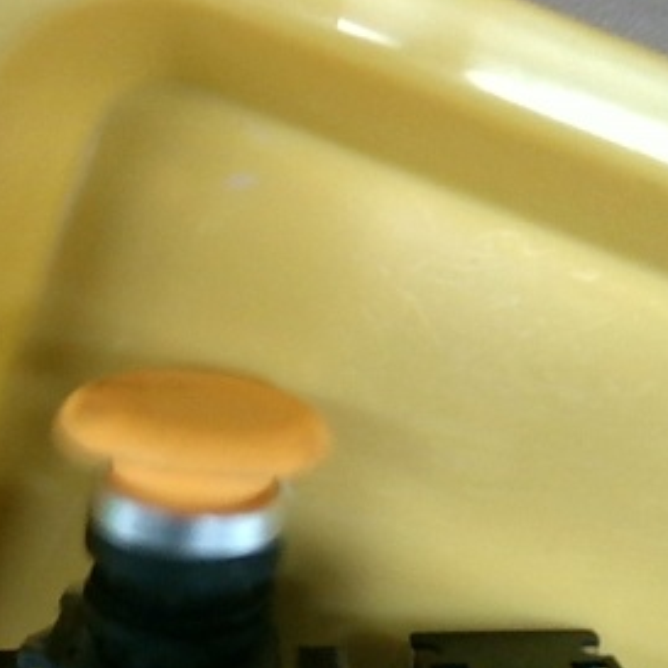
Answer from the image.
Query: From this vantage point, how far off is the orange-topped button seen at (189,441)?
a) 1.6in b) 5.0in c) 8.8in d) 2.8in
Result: b
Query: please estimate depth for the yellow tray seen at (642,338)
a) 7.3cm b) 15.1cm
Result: b
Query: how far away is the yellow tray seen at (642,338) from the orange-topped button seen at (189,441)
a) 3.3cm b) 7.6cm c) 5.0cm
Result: b
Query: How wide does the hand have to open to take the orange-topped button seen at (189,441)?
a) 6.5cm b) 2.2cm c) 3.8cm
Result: c
